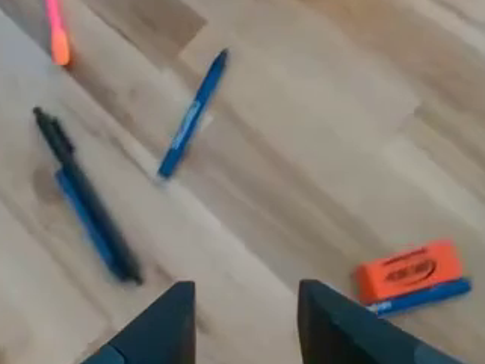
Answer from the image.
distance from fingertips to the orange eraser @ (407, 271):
16.9 cm
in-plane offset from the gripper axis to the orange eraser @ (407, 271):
9.2 cm to the right, 5.8 cm down
